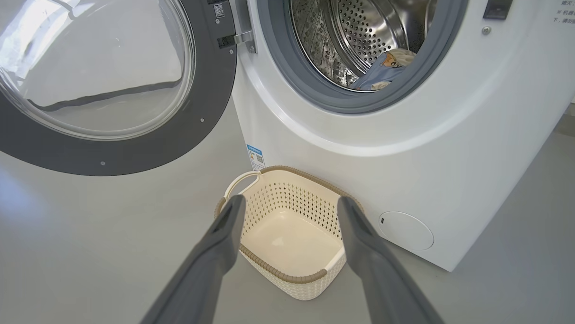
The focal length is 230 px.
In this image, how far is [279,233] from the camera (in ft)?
1.83

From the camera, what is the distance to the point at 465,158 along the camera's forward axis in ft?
0.98

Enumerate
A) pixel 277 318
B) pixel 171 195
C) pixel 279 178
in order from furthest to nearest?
pixel 171 195
pixel 279 178
pixel 277 318

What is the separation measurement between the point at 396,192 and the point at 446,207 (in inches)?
2.90

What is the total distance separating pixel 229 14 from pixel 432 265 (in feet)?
1.97

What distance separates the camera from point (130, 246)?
0.56 meters

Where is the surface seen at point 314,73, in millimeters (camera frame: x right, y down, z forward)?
(53, -174, 460)

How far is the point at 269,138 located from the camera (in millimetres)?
589

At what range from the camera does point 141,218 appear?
0.64m

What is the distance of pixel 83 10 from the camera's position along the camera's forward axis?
0.32m

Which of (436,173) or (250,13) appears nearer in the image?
(436,173)

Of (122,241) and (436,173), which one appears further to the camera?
(122,241)

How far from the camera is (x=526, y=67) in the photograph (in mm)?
216

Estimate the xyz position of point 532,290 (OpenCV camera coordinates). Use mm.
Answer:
(419, 220, 377)

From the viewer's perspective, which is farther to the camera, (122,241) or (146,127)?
(122,241)

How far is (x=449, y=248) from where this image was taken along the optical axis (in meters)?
0.38

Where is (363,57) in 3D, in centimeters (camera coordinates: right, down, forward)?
(18.9, -26.1, 58.1)

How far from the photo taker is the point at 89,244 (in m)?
0.58

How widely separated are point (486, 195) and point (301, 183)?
1.094 ft

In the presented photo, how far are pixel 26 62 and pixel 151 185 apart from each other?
0.50 meters

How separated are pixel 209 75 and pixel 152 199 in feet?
1.50

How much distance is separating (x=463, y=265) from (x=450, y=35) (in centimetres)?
40.4

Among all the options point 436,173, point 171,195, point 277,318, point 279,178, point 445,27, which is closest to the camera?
point 445,27
